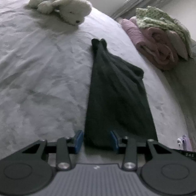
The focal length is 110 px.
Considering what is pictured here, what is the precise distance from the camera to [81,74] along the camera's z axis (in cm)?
24.2

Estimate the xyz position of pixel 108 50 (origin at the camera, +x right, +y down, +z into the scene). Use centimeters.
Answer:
(4.4, -19.2, 42.3)

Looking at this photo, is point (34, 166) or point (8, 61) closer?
point (34, 166)

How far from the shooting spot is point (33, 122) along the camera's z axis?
130 millimetres

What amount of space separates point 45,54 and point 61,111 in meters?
0.131

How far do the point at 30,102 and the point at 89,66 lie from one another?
17.3cm

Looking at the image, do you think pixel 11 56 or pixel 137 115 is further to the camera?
pixel 137 115

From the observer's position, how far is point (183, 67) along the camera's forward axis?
0.878 meters

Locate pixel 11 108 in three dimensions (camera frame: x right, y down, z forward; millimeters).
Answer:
(-116, 11, 118)

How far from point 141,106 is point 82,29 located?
375 mm

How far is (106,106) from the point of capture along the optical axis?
0.725 feet

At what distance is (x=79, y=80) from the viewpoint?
0.228 metres

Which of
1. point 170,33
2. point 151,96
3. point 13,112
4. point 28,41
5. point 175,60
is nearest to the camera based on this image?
point 13,112

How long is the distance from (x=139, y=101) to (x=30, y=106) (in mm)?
262

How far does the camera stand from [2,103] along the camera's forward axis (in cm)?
11.1

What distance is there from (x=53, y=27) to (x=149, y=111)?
1.322ft

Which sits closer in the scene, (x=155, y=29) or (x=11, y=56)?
(x=11, y=56)

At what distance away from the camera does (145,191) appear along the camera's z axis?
0.036 m

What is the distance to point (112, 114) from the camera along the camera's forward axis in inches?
8.67

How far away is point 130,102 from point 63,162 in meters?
0.232

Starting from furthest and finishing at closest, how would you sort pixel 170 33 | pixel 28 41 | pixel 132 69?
pixel 170 33 → pixel 132 69 → pixel 28 41

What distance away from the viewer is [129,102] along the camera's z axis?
0.263 m

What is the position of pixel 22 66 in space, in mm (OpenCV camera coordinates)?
(-131, -58, 159)
